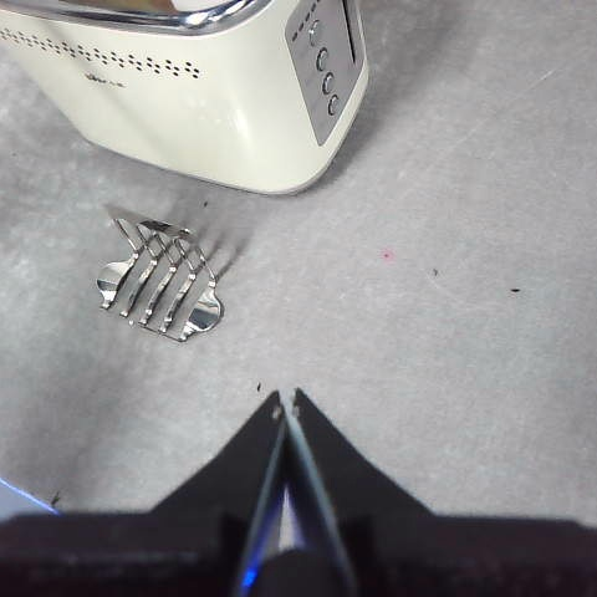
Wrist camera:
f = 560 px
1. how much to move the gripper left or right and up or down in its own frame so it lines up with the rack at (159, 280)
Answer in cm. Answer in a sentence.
Go 10.1 cm to the left and 7.6 cm down.
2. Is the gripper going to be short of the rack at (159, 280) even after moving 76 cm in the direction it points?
no
